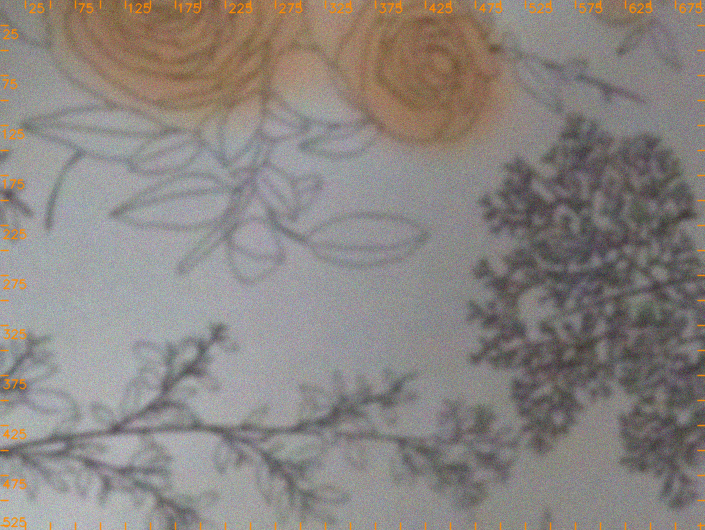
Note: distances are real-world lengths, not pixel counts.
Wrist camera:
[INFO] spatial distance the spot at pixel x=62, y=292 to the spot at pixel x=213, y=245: 2 cm
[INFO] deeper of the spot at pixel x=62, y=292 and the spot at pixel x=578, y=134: the spot at pixel x=578, y=134
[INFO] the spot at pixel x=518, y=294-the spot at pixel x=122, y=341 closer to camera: the spot at pixel x=122, y=341
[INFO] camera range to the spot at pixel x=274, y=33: 15 cm
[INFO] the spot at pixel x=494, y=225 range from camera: 16 cm
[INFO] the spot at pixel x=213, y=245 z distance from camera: 14 cm
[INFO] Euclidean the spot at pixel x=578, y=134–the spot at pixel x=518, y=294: 3 cm
